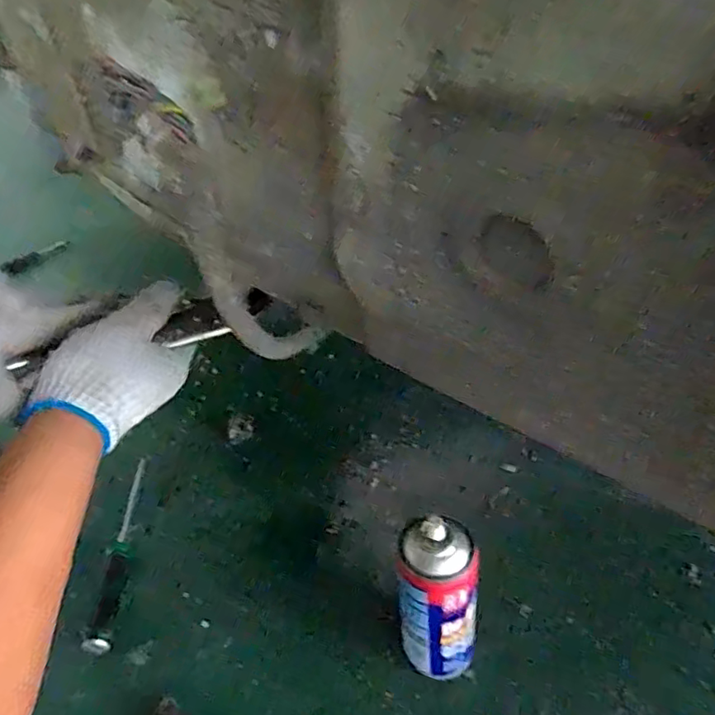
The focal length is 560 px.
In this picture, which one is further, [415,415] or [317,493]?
[415,415]

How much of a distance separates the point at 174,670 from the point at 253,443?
28.9 centimetres

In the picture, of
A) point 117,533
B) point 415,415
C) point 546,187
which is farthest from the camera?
point 415,415

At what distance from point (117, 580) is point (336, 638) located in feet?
0.792

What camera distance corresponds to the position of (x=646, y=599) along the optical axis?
0.543m

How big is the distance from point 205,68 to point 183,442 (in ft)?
1.912

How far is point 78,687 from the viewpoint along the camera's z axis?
50.5cm

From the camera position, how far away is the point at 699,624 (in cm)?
52.2

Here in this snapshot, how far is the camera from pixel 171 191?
31.6 centimetres

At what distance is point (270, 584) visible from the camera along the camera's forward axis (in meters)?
0.598

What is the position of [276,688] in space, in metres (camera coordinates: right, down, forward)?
(-0.075, 0.306, 0.515)

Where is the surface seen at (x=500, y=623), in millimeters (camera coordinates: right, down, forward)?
(141, 262, 548)

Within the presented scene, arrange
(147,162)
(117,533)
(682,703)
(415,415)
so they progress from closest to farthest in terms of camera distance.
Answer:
(147,162), (682,703), (117,533), (415,415)

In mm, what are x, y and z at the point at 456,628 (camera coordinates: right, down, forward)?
(82, 223, 458)

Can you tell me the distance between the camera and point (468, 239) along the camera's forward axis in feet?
0.709

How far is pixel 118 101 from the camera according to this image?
0.666 ft

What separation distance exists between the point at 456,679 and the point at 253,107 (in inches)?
19.71

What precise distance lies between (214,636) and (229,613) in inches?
1.02

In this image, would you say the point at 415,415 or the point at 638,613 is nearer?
the point at 638,613

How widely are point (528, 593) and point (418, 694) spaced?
0.490 feet

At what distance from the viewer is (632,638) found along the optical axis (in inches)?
20.58

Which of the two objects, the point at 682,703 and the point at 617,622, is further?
the point at 617,622

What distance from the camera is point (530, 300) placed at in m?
0.224
